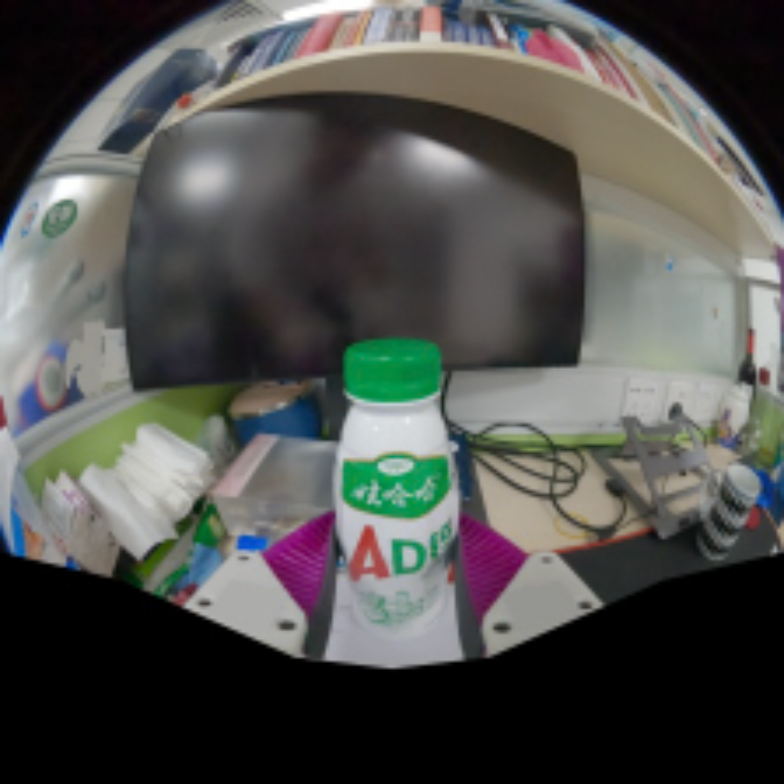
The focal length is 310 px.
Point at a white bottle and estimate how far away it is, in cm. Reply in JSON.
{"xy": [397, 481], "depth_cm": 9.8}
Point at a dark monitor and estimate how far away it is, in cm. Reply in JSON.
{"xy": [274, 239], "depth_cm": 25.8}
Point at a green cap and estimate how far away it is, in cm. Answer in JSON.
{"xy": [376, 372], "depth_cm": 9.4}
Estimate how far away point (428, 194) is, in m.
0.270
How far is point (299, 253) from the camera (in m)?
0.268
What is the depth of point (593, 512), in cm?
29.5
